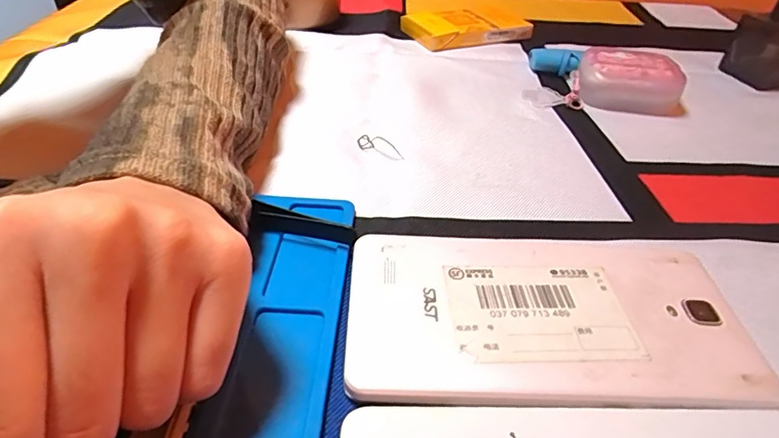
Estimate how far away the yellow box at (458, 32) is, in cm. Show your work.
Edge pixels: (405, 33), (530, 22)
Physical size ~ 10.9 cm
Apparent size = sqrt((530 - 405)**2 + (33 - 22)**2) = 125 px
Focal length ~ 500 px
Distance = focal length * physical size / apparent size = 500 * 10.9 / 125 = 43.6 cm
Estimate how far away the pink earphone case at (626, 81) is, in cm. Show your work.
Edge pixels: (578, 74), (685, 87)
Physical size ~ 7.4 cm
Apparent size = sqrt((685 - 578)**2 + (87 - 74)**2) = 108 px
Distance = focal length * physical size / apparent size = 500 * 7.4 / 108 = 34.3 cm
